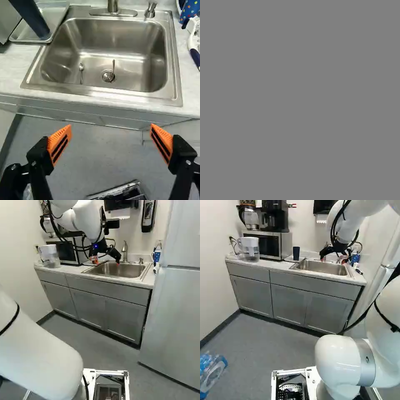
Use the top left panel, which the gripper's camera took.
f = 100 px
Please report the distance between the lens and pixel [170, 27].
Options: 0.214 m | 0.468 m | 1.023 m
0.468 m
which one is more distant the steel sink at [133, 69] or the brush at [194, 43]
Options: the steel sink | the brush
the steel sink
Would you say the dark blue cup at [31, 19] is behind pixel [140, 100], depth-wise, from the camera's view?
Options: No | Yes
Yes
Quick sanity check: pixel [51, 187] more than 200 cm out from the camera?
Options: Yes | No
No
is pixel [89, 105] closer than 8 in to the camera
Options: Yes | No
No
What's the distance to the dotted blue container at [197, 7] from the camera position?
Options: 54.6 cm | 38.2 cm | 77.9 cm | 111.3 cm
38.2 cm
